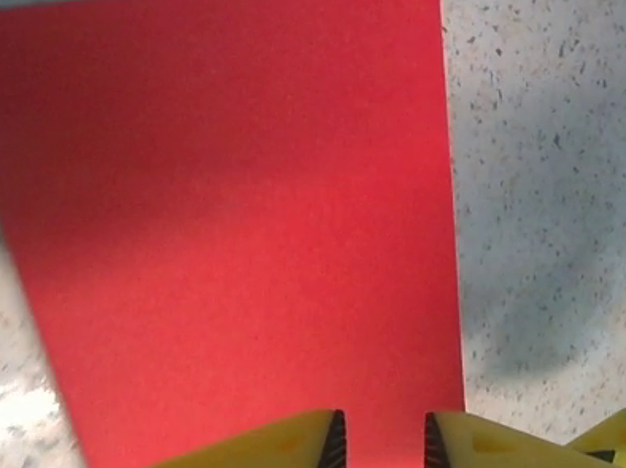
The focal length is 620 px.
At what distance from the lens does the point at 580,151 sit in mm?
228

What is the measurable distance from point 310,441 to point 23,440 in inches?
3.15

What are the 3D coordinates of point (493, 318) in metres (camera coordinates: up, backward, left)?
(-0.031, -0.221, -0.066)

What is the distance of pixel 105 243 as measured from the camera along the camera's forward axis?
0.408 feet

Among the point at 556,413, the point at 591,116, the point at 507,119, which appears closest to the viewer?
the point at 507,119

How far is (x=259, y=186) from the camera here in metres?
0.129

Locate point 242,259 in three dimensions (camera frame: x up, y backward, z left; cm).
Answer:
(-0.5, -13.5, 1.5)

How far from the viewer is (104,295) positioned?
0.127m

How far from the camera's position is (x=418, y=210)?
0.456 feet

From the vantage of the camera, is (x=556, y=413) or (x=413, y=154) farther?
(x=556, y=413)

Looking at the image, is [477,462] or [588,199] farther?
[588,199]

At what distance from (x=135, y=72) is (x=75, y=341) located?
0.054m

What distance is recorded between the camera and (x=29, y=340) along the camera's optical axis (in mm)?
127

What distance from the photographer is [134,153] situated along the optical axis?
120 mm

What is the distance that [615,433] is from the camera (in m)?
0.200

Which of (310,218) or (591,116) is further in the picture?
(591,116)

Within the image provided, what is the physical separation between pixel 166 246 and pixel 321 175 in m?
0.035

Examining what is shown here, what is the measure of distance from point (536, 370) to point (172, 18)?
0.670ft

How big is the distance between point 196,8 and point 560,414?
242mm

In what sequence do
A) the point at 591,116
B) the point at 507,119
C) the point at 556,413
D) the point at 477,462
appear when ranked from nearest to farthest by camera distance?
the point at 477,462 < the point at 507,119 < the point at 591,116 < the point at 556,413

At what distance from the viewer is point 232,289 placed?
13.6 centimetres

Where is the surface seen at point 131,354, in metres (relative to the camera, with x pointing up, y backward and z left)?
(-0.025, -0.133, 0.037)

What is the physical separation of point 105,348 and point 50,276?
1.9cm
